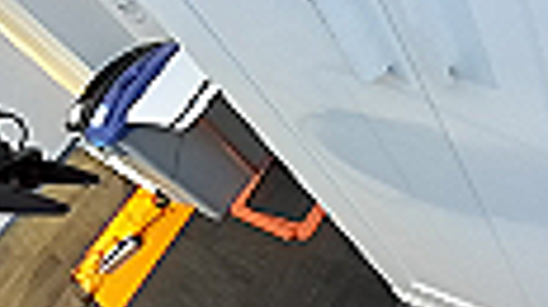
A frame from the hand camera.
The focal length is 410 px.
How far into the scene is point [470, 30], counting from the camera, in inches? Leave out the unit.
12.4
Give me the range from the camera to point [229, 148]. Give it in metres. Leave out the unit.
1.743
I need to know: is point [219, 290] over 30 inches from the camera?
Yes
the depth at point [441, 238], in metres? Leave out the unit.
0.691
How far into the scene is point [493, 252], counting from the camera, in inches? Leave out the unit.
24.5
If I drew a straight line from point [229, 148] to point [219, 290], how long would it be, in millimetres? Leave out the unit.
567
